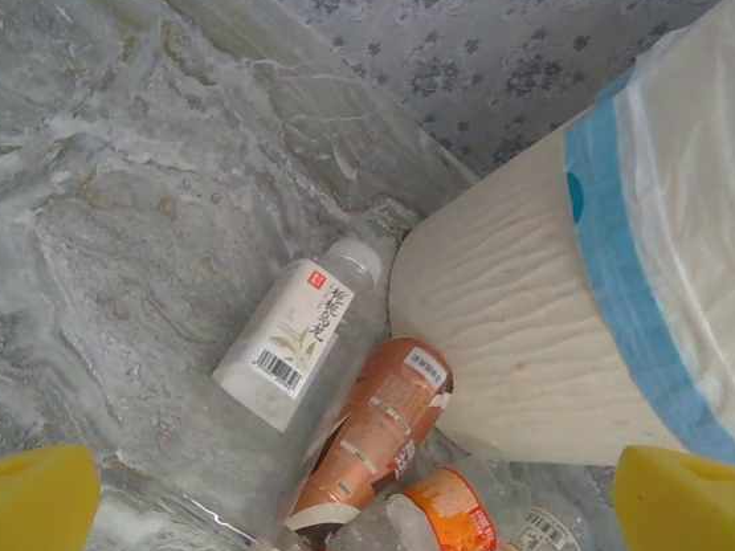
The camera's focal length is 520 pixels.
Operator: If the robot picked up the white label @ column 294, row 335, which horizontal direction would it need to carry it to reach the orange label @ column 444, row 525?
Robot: right
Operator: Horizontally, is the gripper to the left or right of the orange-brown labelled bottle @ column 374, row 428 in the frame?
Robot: left
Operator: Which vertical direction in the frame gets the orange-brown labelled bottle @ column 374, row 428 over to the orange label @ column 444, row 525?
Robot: down
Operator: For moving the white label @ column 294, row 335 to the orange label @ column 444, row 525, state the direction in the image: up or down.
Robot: down
